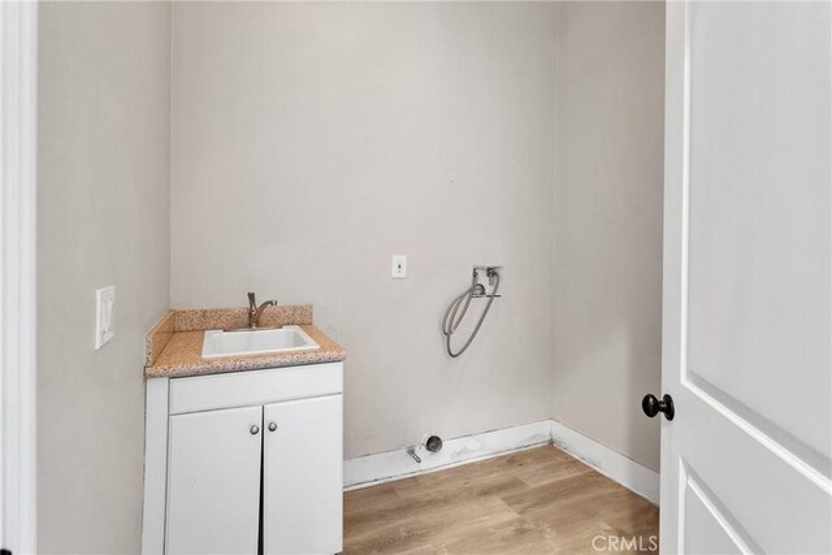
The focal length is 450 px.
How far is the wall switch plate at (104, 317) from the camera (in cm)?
91.6
